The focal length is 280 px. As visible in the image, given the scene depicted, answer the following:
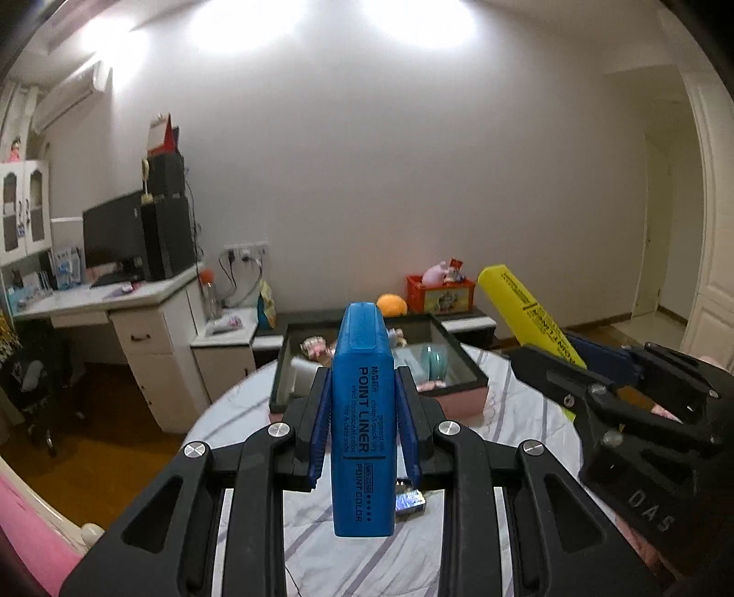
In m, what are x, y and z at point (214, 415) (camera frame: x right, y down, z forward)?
(-0.208, 0.161, 0.341)

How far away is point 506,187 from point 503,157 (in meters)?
0.188

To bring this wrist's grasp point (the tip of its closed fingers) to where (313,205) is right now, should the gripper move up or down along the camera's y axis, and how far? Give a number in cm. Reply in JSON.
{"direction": "up", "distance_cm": 52.0}

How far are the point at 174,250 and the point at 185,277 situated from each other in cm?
13.6

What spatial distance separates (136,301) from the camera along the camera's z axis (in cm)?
83.6

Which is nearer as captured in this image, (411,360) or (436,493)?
(436,493)

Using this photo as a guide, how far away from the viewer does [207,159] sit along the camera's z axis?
1171 millimetres

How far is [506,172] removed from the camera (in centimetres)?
141.3

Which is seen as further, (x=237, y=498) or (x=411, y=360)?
(x=411, y=360)

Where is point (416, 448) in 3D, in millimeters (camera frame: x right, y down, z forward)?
(16, 42, 72)

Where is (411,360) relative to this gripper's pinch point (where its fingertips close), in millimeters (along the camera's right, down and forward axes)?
(79, 54, 290)

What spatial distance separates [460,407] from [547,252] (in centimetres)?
181.4

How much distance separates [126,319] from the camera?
852mm

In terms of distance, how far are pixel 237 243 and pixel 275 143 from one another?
54.8 cm

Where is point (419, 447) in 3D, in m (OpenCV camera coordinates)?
(0.017, 0.042, 0.072)

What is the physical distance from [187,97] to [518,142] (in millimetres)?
1963

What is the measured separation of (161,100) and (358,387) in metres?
1.848

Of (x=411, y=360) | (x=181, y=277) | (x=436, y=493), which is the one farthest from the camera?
(x=181, y=277)

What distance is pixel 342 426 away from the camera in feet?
0.317

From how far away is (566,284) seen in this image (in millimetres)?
1747

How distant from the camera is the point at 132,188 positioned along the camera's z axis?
3.716 ft

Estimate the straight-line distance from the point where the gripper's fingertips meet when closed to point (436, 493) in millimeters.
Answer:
207

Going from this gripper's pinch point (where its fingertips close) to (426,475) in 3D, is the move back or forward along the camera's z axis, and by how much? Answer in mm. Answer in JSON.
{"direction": "back", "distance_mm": 66}

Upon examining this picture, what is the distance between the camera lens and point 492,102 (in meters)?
1.248

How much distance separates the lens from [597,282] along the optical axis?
5.887 feet

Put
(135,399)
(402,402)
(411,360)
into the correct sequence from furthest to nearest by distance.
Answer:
1. (135,399)
2. (411,360)
3. (402,402)
